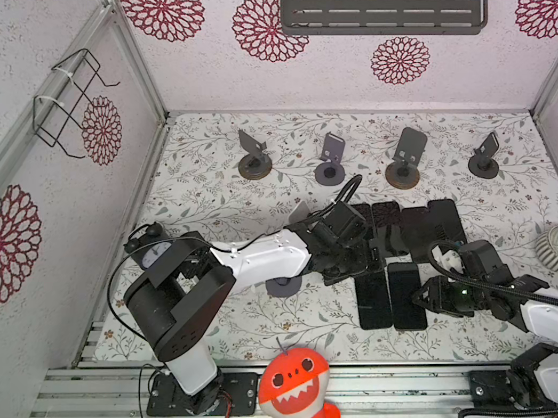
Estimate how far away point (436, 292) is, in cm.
76.6
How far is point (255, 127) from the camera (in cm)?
120.4
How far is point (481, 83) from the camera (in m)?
1.219
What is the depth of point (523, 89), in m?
1.245
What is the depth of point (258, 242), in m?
0.575
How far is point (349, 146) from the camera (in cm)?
116.2
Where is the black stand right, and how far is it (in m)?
(482, 164), 1.072 m
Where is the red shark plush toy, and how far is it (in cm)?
(291, 378), 69.3 cm
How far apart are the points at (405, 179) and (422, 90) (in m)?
0.323
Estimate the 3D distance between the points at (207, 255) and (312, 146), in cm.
68.3
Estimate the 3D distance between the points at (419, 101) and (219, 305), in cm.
95.7
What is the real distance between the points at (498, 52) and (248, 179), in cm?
78.7
